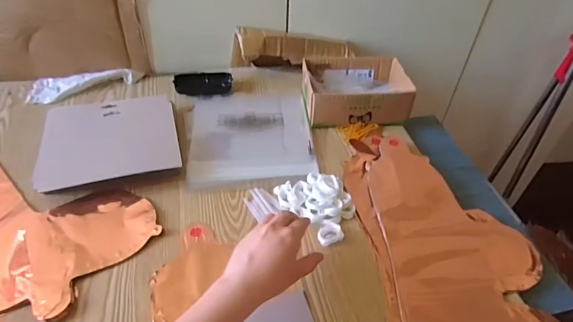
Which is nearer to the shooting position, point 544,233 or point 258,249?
point 258,249

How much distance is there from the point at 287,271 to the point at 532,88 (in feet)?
3.301

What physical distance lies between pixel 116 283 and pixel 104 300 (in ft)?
0.076

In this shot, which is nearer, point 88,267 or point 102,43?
point 88,267

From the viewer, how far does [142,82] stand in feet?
2.561

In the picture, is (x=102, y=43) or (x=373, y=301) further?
(x=102, y=43)

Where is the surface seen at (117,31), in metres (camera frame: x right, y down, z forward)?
(-0.319, -0.245, 0.733)

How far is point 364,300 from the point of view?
46.6 cm

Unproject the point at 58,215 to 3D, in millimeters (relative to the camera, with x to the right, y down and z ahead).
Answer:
(-314, 75, 535)

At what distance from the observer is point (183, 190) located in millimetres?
578

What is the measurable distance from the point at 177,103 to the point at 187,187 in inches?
8.67

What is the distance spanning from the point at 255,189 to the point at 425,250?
253mm

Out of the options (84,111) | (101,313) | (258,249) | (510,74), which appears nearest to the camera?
(258,249)

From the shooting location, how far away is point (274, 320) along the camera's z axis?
43.9 centimetres

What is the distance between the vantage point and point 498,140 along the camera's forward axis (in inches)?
46.48

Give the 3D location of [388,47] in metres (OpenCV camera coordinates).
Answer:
(0.243, -0.269, 0.924)

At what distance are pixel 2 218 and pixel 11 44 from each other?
1.186 feet

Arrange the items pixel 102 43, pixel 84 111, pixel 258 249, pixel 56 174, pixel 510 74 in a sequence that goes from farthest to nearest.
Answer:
pixel 510 74 → pixel 102 43 → pixel 84 111 → pixel 56 174 → pixel 258 249

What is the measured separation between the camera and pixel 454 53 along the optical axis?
939 mm

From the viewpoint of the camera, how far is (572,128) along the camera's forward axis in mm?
1905

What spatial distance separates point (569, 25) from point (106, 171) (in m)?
1.077

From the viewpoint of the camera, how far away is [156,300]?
453 millimetres

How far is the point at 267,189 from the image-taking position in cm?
58.6
